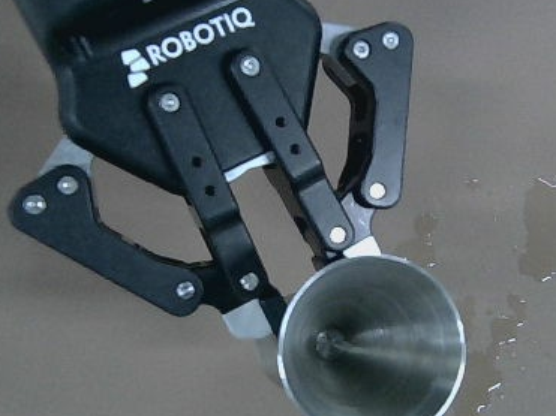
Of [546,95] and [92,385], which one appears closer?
[92,385]

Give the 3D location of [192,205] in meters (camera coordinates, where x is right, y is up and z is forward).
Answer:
(-0.026, 0.001, 0.219)

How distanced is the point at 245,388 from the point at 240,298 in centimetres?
15.1

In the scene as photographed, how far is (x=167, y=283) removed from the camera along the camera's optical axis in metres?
0.217

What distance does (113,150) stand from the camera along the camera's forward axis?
217mm

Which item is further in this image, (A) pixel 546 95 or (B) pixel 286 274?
(A) pixel 546 95

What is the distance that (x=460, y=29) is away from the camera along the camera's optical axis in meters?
0.428

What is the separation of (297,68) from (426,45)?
0.223 meters

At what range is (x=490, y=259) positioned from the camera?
0.381m

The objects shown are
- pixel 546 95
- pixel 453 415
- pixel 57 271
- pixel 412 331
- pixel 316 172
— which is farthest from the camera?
pixel 546 95

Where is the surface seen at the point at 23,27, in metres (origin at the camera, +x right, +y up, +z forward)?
(-0.148, 0.105, 0.429)

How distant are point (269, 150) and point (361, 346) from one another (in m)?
0.070

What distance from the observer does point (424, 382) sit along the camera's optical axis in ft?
0.622

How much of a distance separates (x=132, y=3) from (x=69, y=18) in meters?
0.018

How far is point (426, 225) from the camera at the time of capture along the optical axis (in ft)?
1.273

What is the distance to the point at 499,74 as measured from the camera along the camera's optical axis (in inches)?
16.46

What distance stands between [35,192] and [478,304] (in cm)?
25.0

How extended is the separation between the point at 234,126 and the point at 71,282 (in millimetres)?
197

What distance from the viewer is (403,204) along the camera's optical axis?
392 mm

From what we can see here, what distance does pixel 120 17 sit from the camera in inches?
8.18

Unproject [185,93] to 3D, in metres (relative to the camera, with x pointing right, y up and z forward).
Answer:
(-0.028, 0.034, 0.215)

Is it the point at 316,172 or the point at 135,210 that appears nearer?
the point at 316,172

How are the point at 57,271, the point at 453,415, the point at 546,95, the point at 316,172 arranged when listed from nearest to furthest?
1. the point at 316,172
2. the point at 453,415
3. the point at 57,271
4. the point at 546,95
